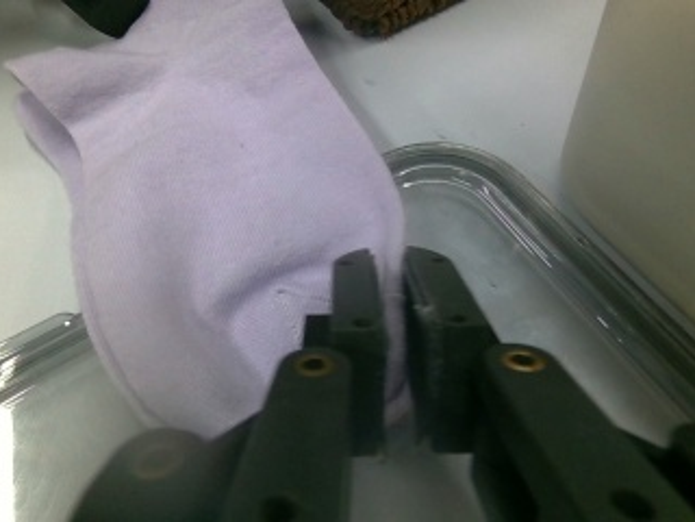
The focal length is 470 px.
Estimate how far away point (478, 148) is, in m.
0.146
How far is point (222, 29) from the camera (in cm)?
16.5
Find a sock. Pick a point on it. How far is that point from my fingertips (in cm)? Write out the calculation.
Where the fingertips would meet: pixel (383, 296), depth ≈ 11.2 cm
Sock: pixel (216, 218), depth ≈ 11.6 cm
Forward = object depth - fingertip depth = 11.6 - 11.2 = 0.4 cm
Right of the fingertips ≈ -4.1 cm
Down from the fingertips ≈ -1.9 cm
Distance = √(forward² + right² + down²) = √(0.4² + (-4.1)² + (-1.9)²) = 4.5 cm
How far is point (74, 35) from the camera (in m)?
0.201
